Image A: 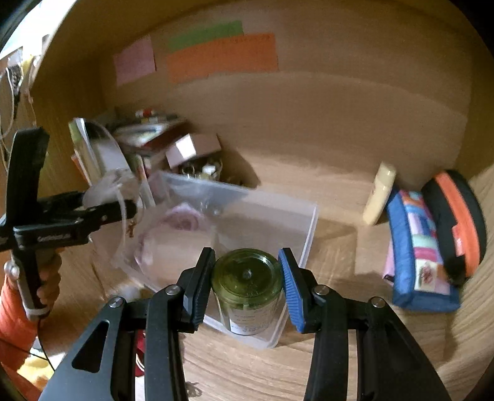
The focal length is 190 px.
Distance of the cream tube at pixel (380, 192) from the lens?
Roughly 22.8 cm from the viewpoint.
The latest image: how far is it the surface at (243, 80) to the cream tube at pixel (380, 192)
I get 26.2 cm.
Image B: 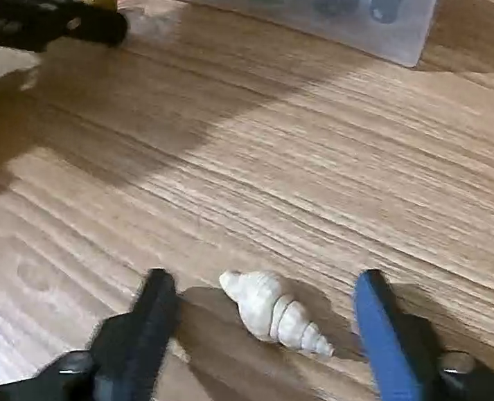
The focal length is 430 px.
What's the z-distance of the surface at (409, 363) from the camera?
About 7.6 cm.
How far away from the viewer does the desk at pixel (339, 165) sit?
Roughly 15.7 cm.
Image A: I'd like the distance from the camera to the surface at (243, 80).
It's 26.0 cm away.
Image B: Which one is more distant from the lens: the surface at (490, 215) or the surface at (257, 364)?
the surface at (490, 215)
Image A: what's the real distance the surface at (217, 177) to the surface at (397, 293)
approx 31.3 cm
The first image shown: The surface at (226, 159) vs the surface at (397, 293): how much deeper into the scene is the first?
It's 22.8 cm deeper.
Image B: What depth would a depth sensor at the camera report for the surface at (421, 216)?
About 14.3 cm.
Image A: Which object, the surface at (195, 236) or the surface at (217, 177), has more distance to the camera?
The surface at (217, 177) is further.
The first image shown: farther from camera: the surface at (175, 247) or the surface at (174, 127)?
Looks like the surface at (174, 127).
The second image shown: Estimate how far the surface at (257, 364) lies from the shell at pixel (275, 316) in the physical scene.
1.8 cm
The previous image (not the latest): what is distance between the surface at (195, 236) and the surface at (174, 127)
It's about 24.2 cm.
